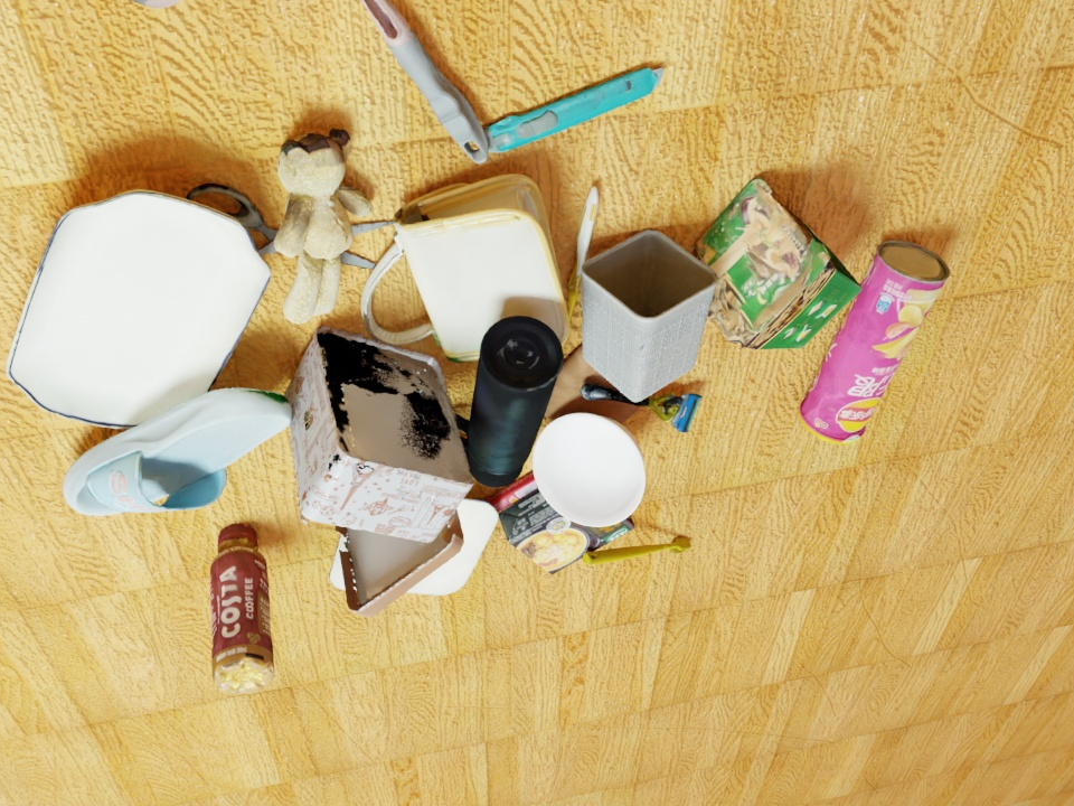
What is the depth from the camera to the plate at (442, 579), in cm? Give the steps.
Opposite edges: (330, 584), (498, 515)
True span across the view ~ 19.7 cm
Apparent span = sqrt((498 - 330)**2 + (584 - 515)**2) = 182 px
Focal length ~ 1030 px
Depth = focal length * true span / apparent span = 1030 * 19.7 / 182 = 111.5 cm
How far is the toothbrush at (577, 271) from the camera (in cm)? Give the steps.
Opposite edges: (592, 184), (570, 338)
True span across the view ~ 14.0 cm
Apparent span = sqrt((592 - 570)**2 + (338 - 184)**2) = 156 px
Depth = focal length * true span / apparent span = 1030 * 14.0 / 156 = 92.4 cm
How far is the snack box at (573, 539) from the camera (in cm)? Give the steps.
Opposite edges: (498, 514), (633, 527)
True span across the view ~ 14.9 cm
Apparent span = sqrt((633 - 498)**2 + (527 - 514)**2) = 136 px
Depth = focal length * true span / apparent span = 1030 * 14.9 / 136 = 112.8 cm
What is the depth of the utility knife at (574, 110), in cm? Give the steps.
Opposite edges: (488, 140), (662, 76)
True span across the view ~ 14.4 cm
Apparent span = sqrt((662 - 488)**2 + (140 - 76)**2) = 185 px
Depth = focal length * true span / apparent span = 1030 * 14.4 / 185 = 80.2 cm
